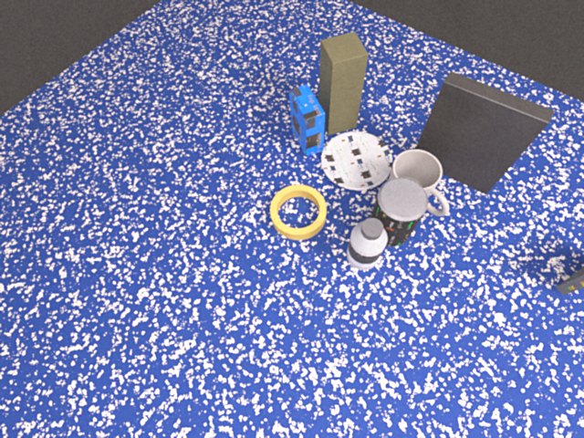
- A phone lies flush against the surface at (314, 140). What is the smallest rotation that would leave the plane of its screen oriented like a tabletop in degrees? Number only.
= 90
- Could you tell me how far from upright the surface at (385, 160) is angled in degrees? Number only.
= 68
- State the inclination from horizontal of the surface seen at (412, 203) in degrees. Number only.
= 0
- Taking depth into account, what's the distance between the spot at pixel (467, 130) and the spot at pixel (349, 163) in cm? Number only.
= 21
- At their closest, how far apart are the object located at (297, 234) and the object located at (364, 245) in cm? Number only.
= 6
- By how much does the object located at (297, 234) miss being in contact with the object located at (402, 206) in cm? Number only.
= 8
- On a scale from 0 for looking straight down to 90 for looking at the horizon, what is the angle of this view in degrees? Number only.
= 26
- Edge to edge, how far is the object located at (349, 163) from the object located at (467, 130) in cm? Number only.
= 4
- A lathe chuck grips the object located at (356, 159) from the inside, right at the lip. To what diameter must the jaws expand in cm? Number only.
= 13
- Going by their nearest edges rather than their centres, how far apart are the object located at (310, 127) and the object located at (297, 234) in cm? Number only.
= 8
